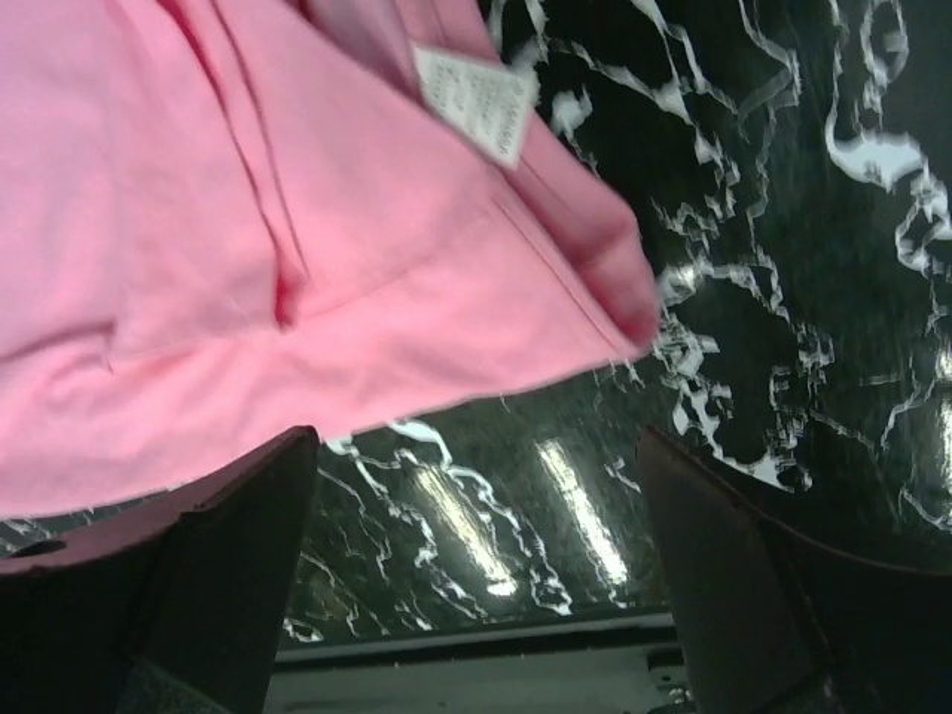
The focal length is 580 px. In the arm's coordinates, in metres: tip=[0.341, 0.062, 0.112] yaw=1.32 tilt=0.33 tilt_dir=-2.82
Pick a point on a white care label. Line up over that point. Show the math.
White care label: at (484, 100)
Where the gripper would land: (518, 284)
Offset right in the image ≈ -0.014 m
Offset up in the image ≈ 0.063 m
Image right, in the arm's axes = (cos(yaw), sin(yaw)) = (cos(1.32), sin(1.32)) = (0.248, 0.969)
Image up, in the arm's axes = (-sin(yaw), cos(yaw)) = (-0.969, 0.248)
Move = offset right × image right + offset up × image up = -0.014 × (0.248, 0.969) + 0.063 × (-0.969, 0.248) = (-0.065, 0.002) m
Goal = tip + move = (0.341, 0.062) + (-0.065, 0.002) = (0.276, 0.064) m
Length of the move = √((-0.065)² + 0.002²) = 0.065 m
Lined up to begin with (within 0.02 m)? 0.065 ≥ 0.02, so no
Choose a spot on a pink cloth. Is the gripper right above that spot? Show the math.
Pink cloth: at (253, 244)
Where the gripper would land: (518, 284)
Offset right in the image ≈ -0.111 m
Offset up in the image ≈ 0.007 m
Image right, in the arm's axes = (cos(yaw), sin(yaw)) = (cos(1.32), sin(1.32)) = (0.248, 0.969)
Image up, in the arm's axes = (-sin(yaw), cos(yaw)) = (-0.969, 0.248)
Move = offset right × image right + offset up × image up = -0.111 × (0.248, 0.969) + 0.007 × (-0.969, 0.248) = (-0.034, -0.106) m
Goal = tip + move = (0.341, 0.062) + (-0.034, -0.106) = (0.307, -0.044) m
Length of the move = √((-0.034)² + (-0.106)²) = 0.111 m
Lined up (within 0.02 m)? 0.111 ≥ 0.02, so no
